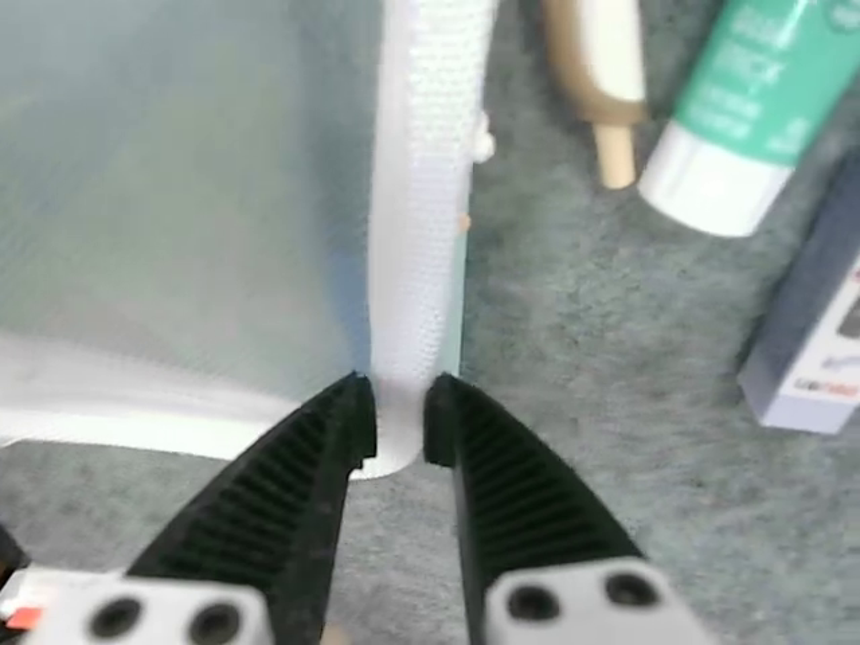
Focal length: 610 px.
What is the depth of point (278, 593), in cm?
7.7
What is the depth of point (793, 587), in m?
0.169
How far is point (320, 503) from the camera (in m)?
0.097
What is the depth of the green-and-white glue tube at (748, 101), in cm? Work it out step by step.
True size: about 2.0 cm
Edge pixels: (693, 74), (813, 134)
Size in pixels = sqrt((813 - 693)^2 + (134 - 74)^2) = 134 px
Distance = focal length * true size / size in pixels = 610 * 2.0 / 134 = 9.1 cm
